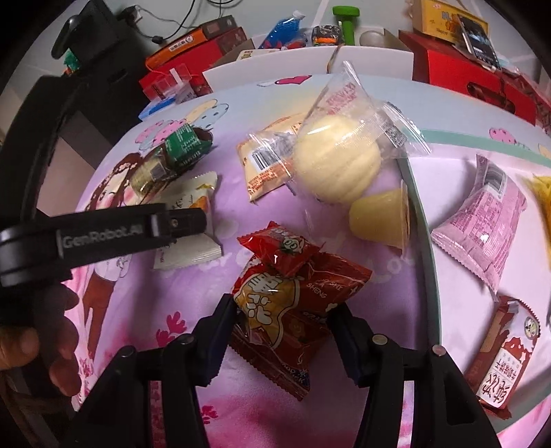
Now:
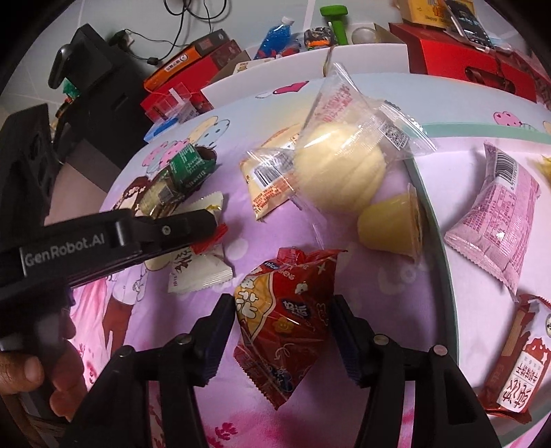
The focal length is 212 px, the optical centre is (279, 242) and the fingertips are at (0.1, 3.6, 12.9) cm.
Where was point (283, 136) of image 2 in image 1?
[285, 124]
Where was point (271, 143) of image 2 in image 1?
[272, 128]
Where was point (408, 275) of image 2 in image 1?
[394, 267]
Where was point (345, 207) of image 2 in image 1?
[340, 196]
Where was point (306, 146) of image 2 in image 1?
[309, 134]
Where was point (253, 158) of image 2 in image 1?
[254, 140]
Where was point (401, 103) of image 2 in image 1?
[401, 106]
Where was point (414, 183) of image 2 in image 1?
[406, 181]
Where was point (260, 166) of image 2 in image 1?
[259, 150]
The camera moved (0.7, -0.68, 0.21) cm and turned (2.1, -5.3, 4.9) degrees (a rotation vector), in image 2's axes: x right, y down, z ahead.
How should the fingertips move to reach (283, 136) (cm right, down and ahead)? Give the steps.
Same point in image 1: (285, 124)
Lens distortion: too large to triangulate
Estimated depth: about 15.5 cm
Right of the camera: about 0.3 cm
Down from the camera: about -8.5 cm
Offset = (right, down, depth) - fingertips = (0.3, -8.5, 15.5) - (0.1, 3.6, 12.9) = (0.2, -12.1, 2.6) cm
Between the fingers? no
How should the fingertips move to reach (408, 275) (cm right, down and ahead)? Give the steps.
Same point in image 1: (394, 267)
Lens distortion: too large to triangulate
Estimated depth: about 11.2 cm
Right of the camera: about 7.9 cm
Down from the camera: about 2.0 cm
Offset = (right, down, depth) - fingertips = (7.9, 2.0, 11.2) - (0.1, 3.6, 12.9) = (7.8, -1.6, -1.7) cm
Between the fingers? no
